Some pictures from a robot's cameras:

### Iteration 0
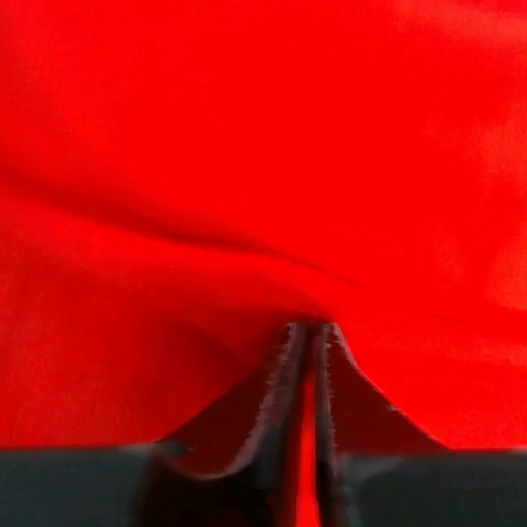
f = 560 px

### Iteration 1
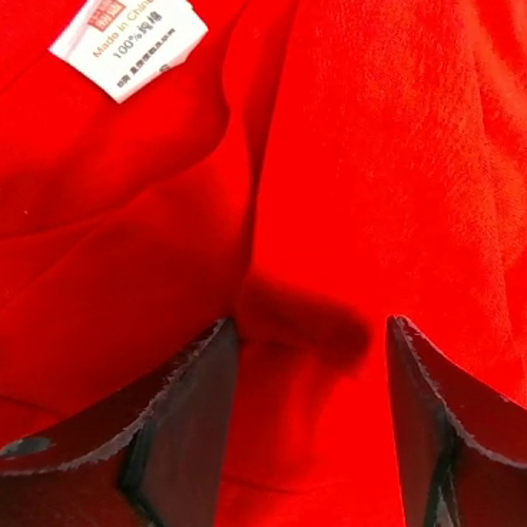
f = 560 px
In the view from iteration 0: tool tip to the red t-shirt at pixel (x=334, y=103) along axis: 3.9 cm
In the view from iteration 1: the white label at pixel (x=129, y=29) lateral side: left
